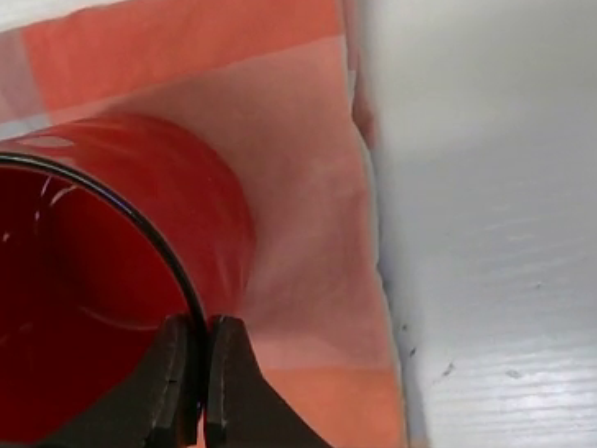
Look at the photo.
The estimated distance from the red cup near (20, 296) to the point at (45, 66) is 76 mm.
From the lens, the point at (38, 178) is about 199 mm away.
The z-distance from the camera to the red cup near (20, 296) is 193 mm.
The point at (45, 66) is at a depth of 207 mm.
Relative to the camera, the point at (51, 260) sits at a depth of 211 mm.
